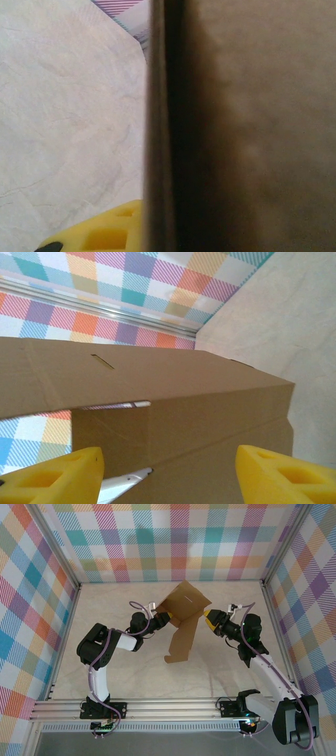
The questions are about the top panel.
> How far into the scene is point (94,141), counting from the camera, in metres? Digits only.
0.314
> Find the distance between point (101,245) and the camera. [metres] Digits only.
0.071
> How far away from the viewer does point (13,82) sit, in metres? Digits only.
0.218
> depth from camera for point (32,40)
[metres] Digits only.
0.263
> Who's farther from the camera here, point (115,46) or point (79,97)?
point (115,46)
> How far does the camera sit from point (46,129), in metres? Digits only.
0.240
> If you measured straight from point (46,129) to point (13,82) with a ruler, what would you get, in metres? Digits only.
0.051
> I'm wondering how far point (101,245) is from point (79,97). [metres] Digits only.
0.267
